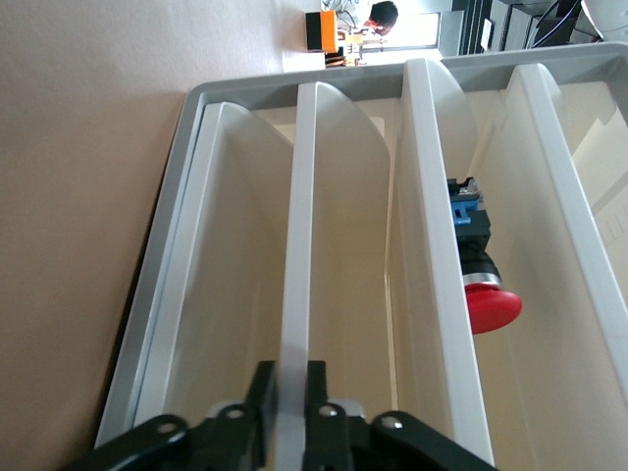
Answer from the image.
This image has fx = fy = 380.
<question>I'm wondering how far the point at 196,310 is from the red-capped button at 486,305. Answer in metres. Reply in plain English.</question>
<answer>Straight-line distance, the red-capped button at 486,305 to the point at 196,310: 0.148 metres.</answer>
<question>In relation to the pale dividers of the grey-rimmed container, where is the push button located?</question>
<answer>The push button is in a compartment between two of the pale dividers.</answer>
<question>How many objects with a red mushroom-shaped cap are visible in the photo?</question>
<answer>There is one object with a red mushroom-shaped cap.</answer>
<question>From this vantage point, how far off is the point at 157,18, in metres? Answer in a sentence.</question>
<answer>The point at 157,18 lies at roughly 0.227 metres from the camera.</answer>
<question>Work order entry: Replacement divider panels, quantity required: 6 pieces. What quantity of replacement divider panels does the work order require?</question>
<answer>The work order requires 6 pieces.</answer>
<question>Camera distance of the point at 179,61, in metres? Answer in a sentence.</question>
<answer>The photo places the point at 179,61 at a depth of 0.255 metres.</answer>
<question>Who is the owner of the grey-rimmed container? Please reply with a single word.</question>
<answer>Unknown</answer>
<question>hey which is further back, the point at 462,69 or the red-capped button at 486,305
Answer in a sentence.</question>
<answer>Of the point at 462,69 and the red-capped button at 486,305, the one sitting further away is the point at 462,69.</answer>
